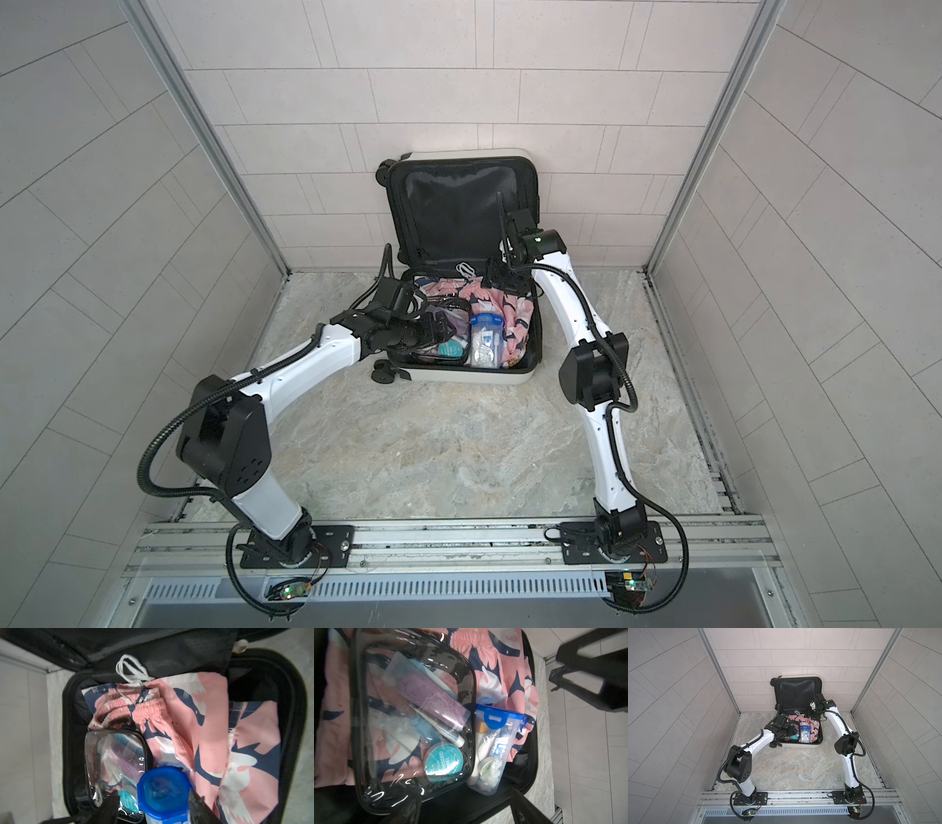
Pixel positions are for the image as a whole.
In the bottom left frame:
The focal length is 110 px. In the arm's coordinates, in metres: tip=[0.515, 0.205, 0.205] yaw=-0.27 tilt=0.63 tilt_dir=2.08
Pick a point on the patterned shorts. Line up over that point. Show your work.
Patterned shorts: at (212, 730)
Spot straight below the gripper: (178, 761)
Gap right in the picture ~ 0.049 m
Gap up in the picture ~ 0.052 m
Picture right, in the arm's axes = (cos(yaw), sin(yaw)) = (cos(-0.27), sin(-0.27)) = (0.964, -0.267)
Picture up, in the arm's axes = (-sin(yaw), cos(yaw)) = (0.267, 0.964)
Move = gap right * picture right + gap up * picture up = 0.049 * (0.964, -0.267) + 0.052 * (0.267, 0.964) = (0.061, 0.037) m
New position = tip + move = (0.515, 0.205) + (0.061, 0.037) = (0.576, 0.242) m
Distance to move = sqrt(0.061**2 + 0.037**2) = 0.071 m
Lined up before the move (within 0.02 m)? 0.071 >= 0.02, so no
